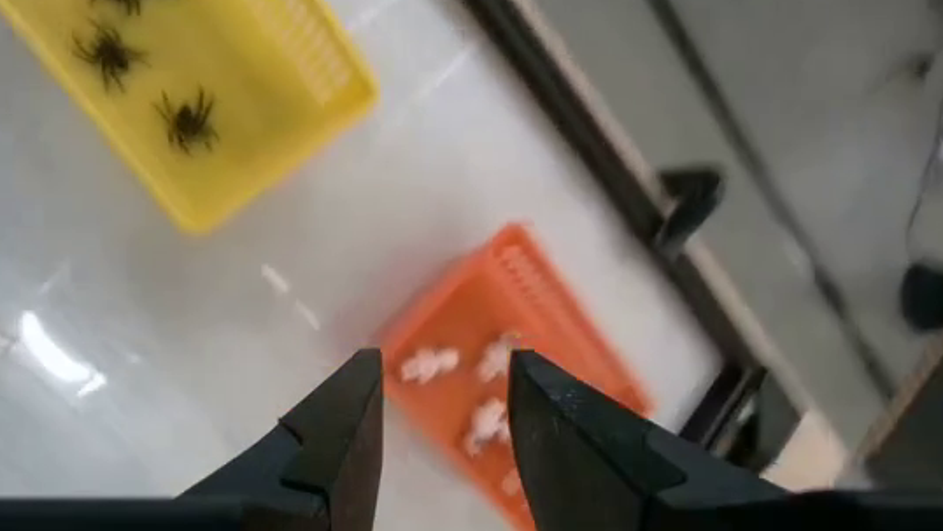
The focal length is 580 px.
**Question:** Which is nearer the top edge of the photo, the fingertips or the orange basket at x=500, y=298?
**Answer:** the orange basket at x=500, y=298

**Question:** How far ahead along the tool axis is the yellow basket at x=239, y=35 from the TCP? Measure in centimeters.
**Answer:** 22.8 cm

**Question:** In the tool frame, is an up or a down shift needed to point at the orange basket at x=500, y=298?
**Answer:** down

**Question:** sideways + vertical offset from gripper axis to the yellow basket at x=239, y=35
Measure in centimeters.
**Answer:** left: 9.6 cm / up: 7.3 cm

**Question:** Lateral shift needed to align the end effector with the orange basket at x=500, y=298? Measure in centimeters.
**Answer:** right: 5.0 cm

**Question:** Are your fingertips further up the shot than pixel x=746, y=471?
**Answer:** yes

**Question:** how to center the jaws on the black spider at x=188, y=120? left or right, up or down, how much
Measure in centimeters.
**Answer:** left: 11.9 cm / up: 3.3 cm

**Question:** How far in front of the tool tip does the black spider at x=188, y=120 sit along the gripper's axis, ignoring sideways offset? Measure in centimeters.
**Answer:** 20.4 cm

